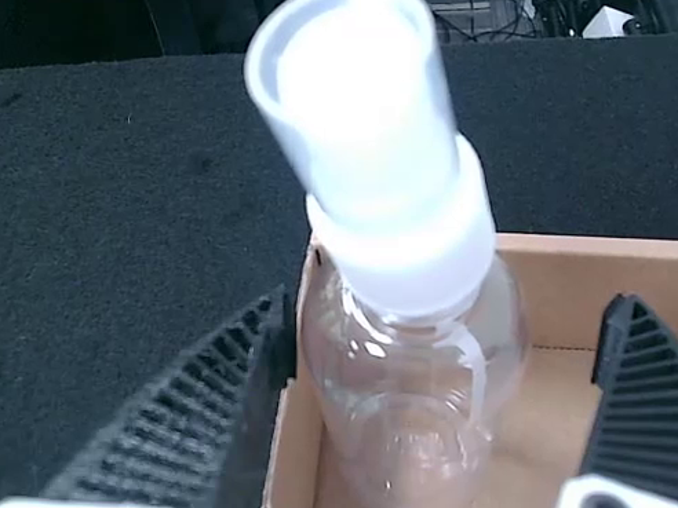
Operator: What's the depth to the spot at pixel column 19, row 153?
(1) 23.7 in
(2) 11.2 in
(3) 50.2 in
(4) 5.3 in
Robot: 2
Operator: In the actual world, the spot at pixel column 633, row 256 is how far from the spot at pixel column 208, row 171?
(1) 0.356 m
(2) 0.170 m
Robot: 2
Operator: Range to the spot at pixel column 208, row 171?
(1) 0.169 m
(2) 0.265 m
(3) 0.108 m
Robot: 2
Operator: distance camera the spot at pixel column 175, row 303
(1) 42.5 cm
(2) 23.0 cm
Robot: 2
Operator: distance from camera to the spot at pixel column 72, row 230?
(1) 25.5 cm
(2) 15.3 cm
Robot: 1
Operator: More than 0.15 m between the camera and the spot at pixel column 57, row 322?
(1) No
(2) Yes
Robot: 2
